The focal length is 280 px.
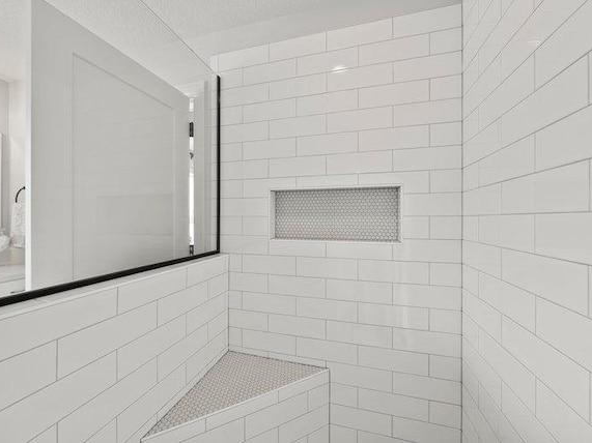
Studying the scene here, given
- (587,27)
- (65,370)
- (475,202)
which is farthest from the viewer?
(475,202)

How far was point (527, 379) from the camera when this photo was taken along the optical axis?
2.62 ft

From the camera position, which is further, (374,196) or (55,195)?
(374,196)

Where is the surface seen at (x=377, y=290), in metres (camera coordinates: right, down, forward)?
(0.40, 0.34, 1.42)

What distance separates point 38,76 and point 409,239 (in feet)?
4.86

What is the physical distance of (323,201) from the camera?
5.23ft

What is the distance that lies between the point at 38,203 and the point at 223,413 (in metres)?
0.99

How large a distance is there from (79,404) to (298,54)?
171cm

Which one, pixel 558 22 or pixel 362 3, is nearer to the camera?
pixel 558 22

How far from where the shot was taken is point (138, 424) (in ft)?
3.14

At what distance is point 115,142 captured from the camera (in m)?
1.01

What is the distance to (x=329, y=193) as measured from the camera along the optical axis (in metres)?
1.58

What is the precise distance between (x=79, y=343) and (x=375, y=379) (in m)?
1.27

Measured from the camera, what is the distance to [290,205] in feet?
5.40

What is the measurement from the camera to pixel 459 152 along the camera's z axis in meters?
1.32

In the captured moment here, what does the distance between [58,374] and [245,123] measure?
137 cm

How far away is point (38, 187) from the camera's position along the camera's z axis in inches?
30.2

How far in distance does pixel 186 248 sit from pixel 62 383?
0.76 m

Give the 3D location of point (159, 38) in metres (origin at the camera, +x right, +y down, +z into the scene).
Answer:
(-0.60, -0.80, 1.23)

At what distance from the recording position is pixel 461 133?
4.34ft

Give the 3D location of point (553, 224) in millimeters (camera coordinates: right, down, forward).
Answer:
(616, 6, 704)

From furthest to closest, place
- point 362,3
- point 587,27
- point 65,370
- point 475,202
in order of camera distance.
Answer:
1. point 362,3
2. point 475,202
3. point 65,370
4. point 587,27
